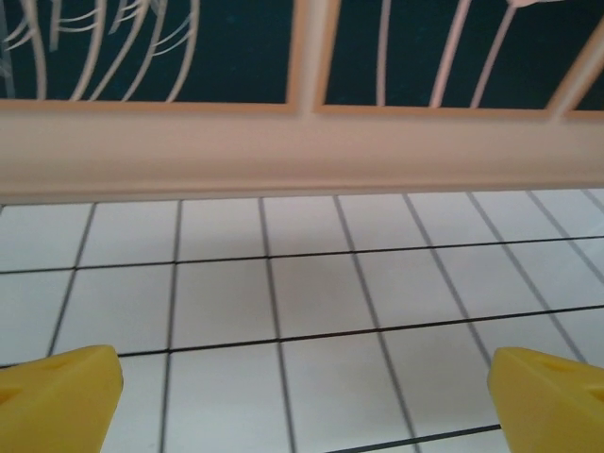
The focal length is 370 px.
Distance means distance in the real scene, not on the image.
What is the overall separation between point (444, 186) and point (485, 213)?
68 millimetres

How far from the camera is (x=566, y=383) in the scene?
7.0cm

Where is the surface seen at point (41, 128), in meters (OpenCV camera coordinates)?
(-0.287, -0.111, 0.411)

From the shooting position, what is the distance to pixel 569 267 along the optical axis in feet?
1.50

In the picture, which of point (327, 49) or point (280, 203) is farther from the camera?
point (280, 203)

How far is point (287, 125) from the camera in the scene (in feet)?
1.49

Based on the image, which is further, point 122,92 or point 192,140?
point 192,140

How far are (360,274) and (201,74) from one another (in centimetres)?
27.7

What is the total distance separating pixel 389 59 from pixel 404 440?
0.38 metres

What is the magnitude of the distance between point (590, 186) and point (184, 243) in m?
0.62

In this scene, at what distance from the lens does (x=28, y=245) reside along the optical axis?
0.40 meters

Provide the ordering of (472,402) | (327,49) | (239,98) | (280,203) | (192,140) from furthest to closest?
(280,203) → (192,140) → (239,98) → (327,49) → (472,402)

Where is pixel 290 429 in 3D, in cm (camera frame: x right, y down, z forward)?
(-0.8, 16.3, 30.1)

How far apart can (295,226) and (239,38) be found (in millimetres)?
214

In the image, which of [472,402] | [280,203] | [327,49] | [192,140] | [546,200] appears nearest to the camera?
[472,402]

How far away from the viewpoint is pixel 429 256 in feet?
1.46

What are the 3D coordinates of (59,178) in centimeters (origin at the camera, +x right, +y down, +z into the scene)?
(-29.8, -6.2, 45.9)

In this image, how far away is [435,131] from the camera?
0.49 meters

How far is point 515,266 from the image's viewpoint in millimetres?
449

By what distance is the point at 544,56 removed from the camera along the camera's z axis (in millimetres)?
439

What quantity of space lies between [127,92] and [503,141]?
0.49 m

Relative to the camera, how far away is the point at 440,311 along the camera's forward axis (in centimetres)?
39.3

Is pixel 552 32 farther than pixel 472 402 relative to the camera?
Yes
